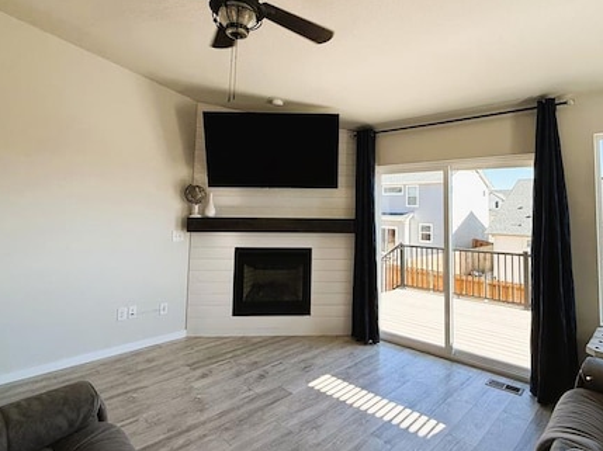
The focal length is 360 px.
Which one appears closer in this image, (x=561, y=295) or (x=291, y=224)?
(x=561, y=295)

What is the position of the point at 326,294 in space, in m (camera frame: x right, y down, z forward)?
(0.35, 0.80, 4.39)

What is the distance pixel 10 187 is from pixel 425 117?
12.6 feet

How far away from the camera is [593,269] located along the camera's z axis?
8.79ft

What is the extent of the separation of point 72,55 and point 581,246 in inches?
188

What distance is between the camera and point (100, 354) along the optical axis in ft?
12.6

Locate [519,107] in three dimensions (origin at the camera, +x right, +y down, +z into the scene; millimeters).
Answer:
(2033, -1098, 2954)

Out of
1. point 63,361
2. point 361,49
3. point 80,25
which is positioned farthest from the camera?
point 63,361

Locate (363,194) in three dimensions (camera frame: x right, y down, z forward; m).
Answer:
(0.77, -0.39, 4.15)

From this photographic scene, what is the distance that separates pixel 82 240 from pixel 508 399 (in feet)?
13.0

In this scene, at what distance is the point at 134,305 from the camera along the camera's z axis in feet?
13.2

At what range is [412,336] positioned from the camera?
4025 millimetres

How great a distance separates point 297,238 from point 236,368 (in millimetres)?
1539

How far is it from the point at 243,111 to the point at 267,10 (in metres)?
2.55

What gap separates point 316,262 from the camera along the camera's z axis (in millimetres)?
4399

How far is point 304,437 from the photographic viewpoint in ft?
8.22

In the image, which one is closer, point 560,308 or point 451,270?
point 560,308

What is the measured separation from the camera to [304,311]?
4426 mm

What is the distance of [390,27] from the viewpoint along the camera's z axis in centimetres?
212

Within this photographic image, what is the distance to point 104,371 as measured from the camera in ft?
11.8

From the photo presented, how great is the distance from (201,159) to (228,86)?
1.02 metres

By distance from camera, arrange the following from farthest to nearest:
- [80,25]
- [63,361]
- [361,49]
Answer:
[63,361] > [80,25] > [361,49]
